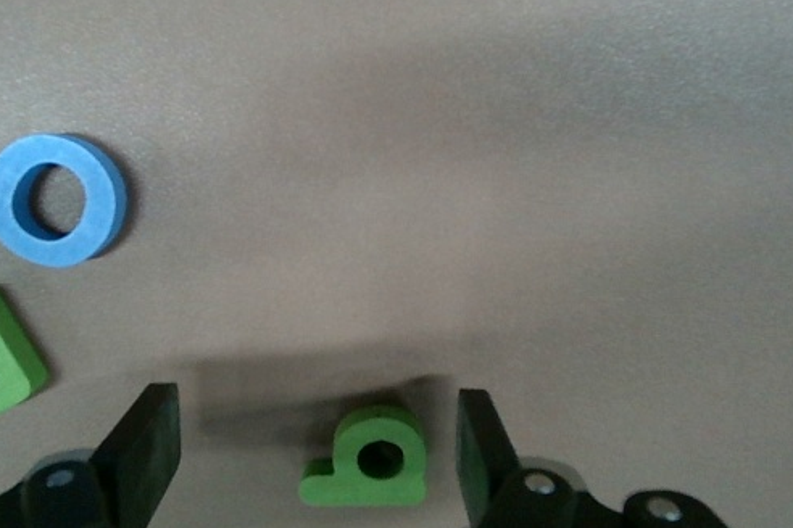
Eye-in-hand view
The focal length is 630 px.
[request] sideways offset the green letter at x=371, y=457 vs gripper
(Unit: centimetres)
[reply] right: 1.4
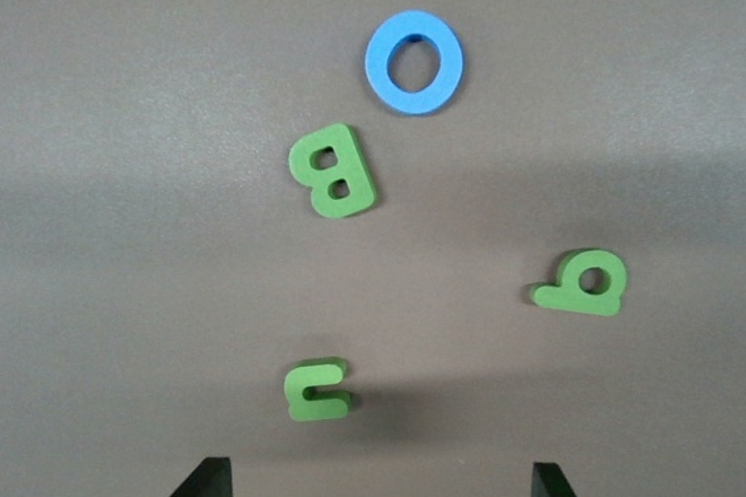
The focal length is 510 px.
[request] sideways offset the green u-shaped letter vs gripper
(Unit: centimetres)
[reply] left: 2.9
